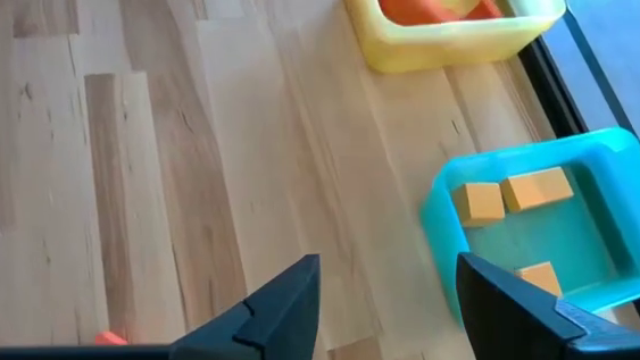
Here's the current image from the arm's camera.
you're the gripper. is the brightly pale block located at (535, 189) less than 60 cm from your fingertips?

Yep

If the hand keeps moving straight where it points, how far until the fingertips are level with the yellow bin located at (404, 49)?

24.3 cm

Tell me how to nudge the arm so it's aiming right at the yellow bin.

2.8 cm to the right / 7.1 cm up

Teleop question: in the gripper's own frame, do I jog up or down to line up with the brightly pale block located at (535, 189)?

Down

